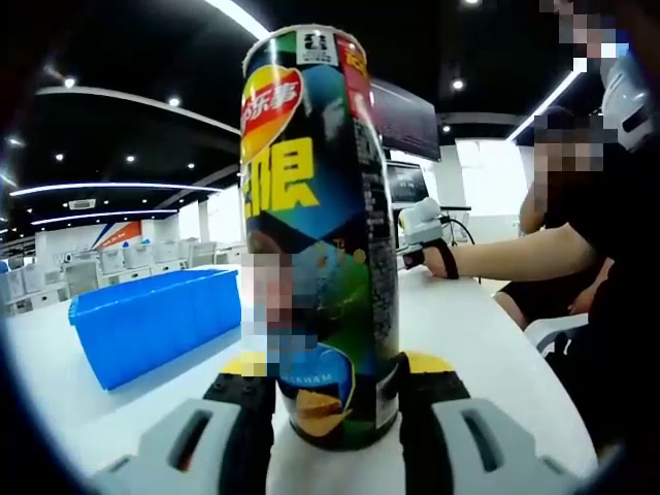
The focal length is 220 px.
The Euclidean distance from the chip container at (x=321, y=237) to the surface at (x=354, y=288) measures 0.02 metres.
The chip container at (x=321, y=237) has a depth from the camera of 0.06 metres.
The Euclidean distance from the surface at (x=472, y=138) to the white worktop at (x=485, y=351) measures 4.91 metres.
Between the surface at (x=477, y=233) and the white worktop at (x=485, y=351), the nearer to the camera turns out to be the white worktop at (x=485, y=351).
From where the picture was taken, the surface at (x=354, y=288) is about 0.07 metres away.
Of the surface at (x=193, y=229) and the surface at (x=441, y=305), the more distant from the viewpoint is the surface at (x=193, y=229).
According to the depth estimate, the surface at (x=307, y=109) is 0.06 metres from the camera.
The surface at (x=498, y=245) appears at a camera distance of 0.33 metres.
